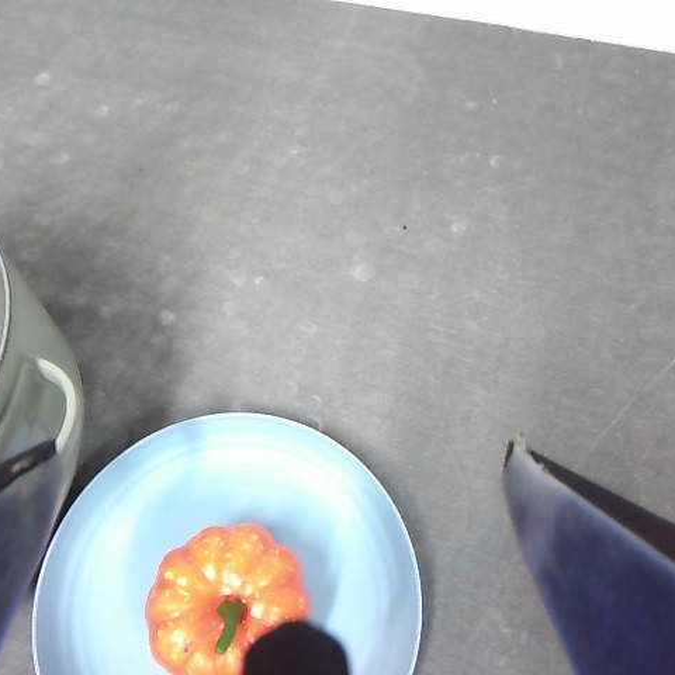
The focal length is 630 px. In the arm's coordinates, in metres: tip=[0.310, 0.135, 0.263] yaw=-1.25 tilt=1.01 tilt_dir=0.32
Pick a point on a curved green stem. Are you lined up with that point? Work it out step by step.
Curved green stem: pixel (232, 611)
Spot straight below the gripper: (277, 665)
Error right in the image ≈ -0.021 m
Error up in the image ≈ 0.012 m
Image right, in the arm's axes = (cos(yaw), sin(yaw)) = (cos(-1.25), sin(-1.25)) = (0.315, -0.949)
Image up, in the arm's axes = (-sin(yaw), cos(yaw)) = (0.949, 0.315)
Move = error right × image right + error up × image up = -0.021 × (0.315, -0.949) + 0.012 × (0.949, 0.315) = (0.005, 0.024) m
Goal = tip + move = (0.310, 0.135) + (0.005, 0.024) = (0.315, 0.159) m
Distance to move = √(0.005² + 0.024²) = 0.025 m
Lined up (within 0.02 m)? 0.025 ≥ 0.02, so no
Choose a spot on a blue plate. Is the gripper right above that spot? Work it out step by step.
Blue plate: pixel (232, 467)
Spot straight below the gripper: (277, 665)
Error right in the image ≈ -0.029 m
Error up in the image ≈ 0.106 m
Image right, in the arm's axes = (cos(yaw), sin(yaw)) = (cos(-1.25), sin(-1.25)) = (0.315, -0.949)
Image up, in the arm's axes = (-sin(yaw), cos(yaw)) = (0.949, 0.315)
Move = error right × image right + error up × image up = -0.029 × (0.315, -0.949) + 0.106 × (0.949, 0.315) = (0.091, 0.061) m
Goal = tip + move = (0.310, 0.135) + (0.091, 0.061) = (0.401, 0.196) m
Distance to move = √(0.091² + 0.061²) = 0.110 m
Lined up (within 0.02 m)? 0.110 ≥ 0.02, so no
